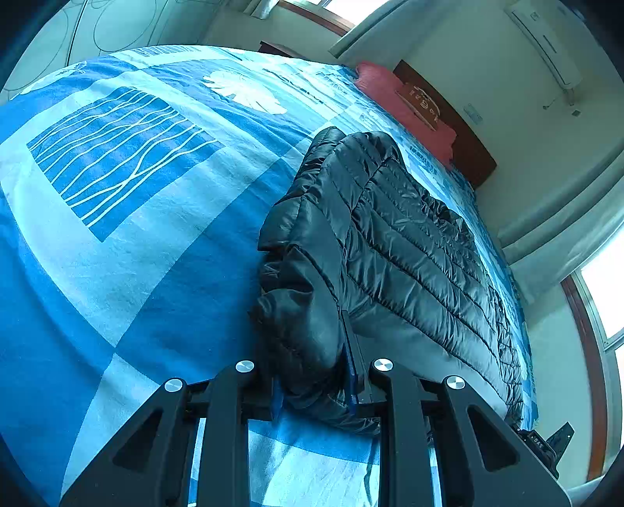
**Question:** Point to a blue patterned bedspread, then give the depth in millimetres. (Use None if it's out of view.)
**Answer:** (128, 218), 113 mm

